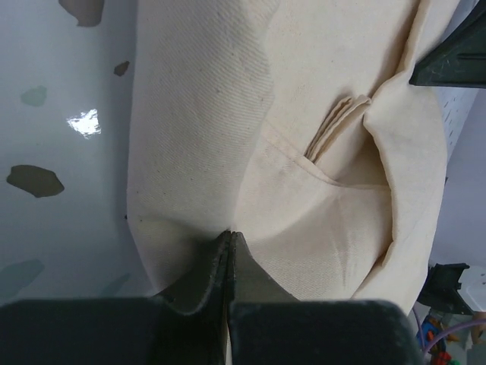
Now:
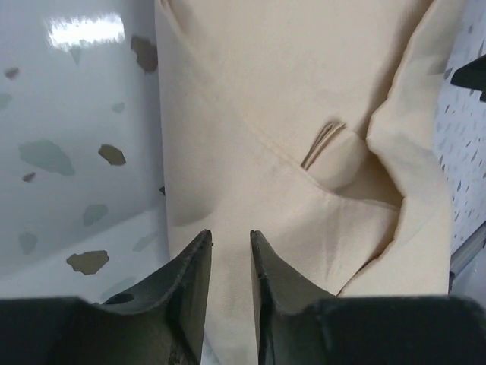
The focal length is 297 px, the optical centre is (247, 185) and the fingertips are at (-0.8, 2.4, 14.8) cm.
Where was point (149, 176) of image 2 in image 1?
[106, 208]
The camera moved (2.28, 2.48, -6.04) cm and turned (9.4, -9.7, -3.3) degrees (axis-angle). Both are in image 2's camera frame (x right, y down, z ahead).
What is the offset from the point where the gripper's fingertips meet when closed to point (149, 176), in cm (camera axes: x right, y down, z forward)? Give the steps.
In image 1: (106, 208)
Lens distortion: small
Corrected for the turn = (106, 208) rotated by (-9.4, 9.7, 3.3) degrees = (159, 249)
Disparity in y = 249 - 176 = 73 px
Pixels from centre = 249 - 185 = 64 px
Depth = (focal length * move down - pixels from centre * move ahead) / disparity = (297 * 2.48 - 64 * (-6.04)) / 73 = (736.56 - (-386.56)) / 73 = 1123.12 / 73 = 15.4 cm
Right of the camera = (x - centre x) * depth / focal length = (149 - 247) * 15.4 / 297 = -5.1 cm
Down from the camera = (y - centre y) * depth / focal length = (176 - 185) * 15.4 / 297 = -0.5 cm
Offset = (right, down, depth) - fingertips = (-5.1, -0.5, 15.4) - (-0.8, 2.4, 14.8) = (-4.3, -2.9, 0.6) cm
If I closed now, would that point be between the fingertips? no
